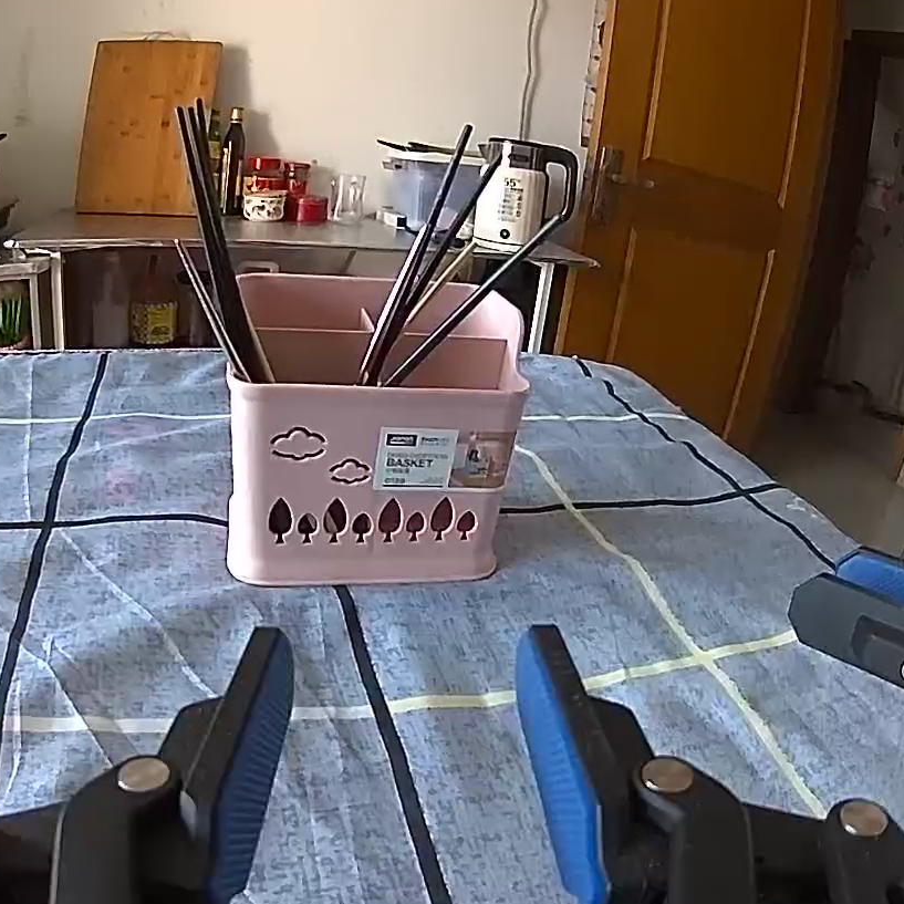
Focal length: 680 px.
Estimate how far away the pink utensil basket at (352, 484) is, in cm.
32.9
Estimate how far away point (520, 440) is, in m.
0.534
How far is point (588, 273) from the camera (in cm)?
152.0
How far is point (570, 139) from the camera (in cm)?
170.8
